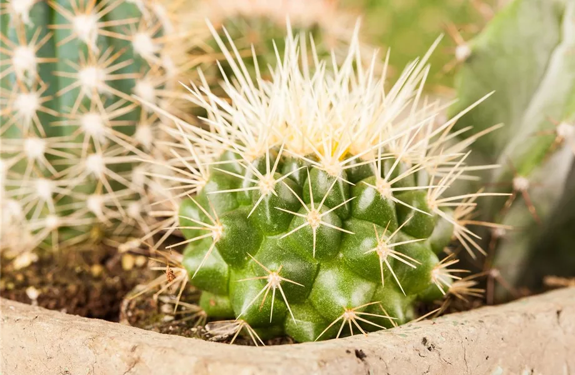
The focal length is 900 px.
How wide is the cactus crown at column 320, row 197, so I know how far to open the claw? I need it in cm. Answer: Side to side, the width of the cactus crown at column 320, row 197 is about 5.5 cm.
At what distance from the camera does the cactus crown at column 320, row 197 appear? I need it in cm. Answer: Relative to the camera, the cactus crown at column 320, row 197 sits at a depth of 15.4 cm.
